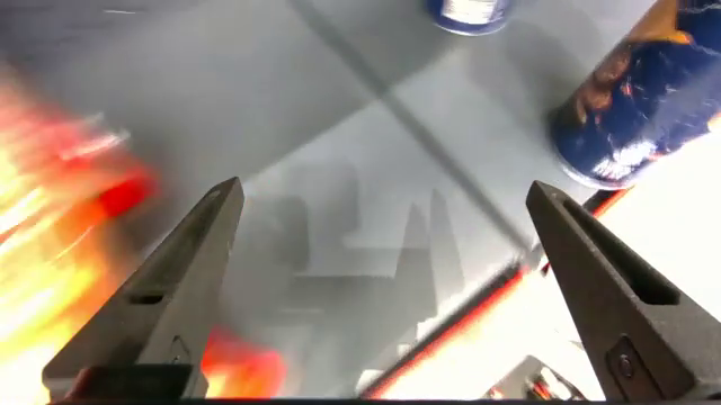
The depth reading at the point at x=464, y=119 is 9.8in.
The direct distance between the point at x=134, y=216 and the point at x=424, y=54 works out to 8.7in.
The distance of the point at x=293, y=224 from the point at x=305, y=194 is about 0.8in.
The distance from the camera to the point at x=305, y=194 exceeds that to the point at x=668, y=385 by 6.3in.
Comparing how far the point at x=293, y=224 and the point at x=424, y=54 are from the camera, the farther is the point at x=424, y=54.
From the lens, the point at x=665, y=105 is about 6.7in away.
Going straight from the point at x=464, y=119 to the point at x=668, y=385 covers 8.1in.
